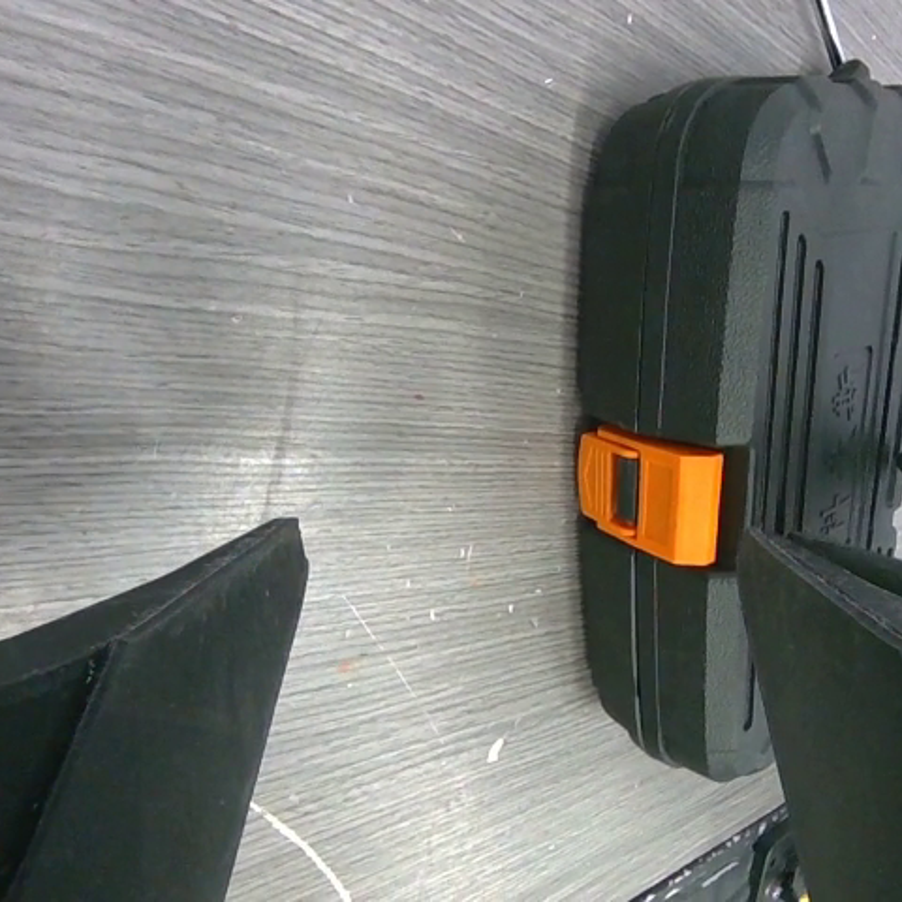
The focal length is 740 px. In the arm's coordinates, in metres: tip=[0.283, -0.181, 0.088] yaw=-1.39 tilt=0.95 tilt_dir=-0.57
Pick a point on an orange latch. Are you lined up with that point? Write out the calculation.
Orange latch: pixel (649, 489)
Where the gripper would land if lowered vertically: (334, 468)
Error right in the picture ≈ 0.087 m
Error up in the picture ≈ -0.014 m
Picture right, in the arm's axes = (cos(yaw), sin(yaw)) = (cos(-1.39), sin(-1.39)) = (0.180, -0.984)
Picture up, in the arm's axes = (-sin(yaw), cos(yaw)) = (0.984, 0.180)
Move = error right × picture right + error up × picture up = 0.087 × (0.180, -0.984) + (-0.014) × (0.984, 0.180) = (0.002, -0.088) m
New position = tip + move = (0.283, -0.181) + (0.002, -0.088) = (0.285, -0.269) m
Length of the move = √(0.002² + (-0.088)²) = 0.088 m
Lined up (within 0.02 m)? 0.088 ≥ 0.02, so no
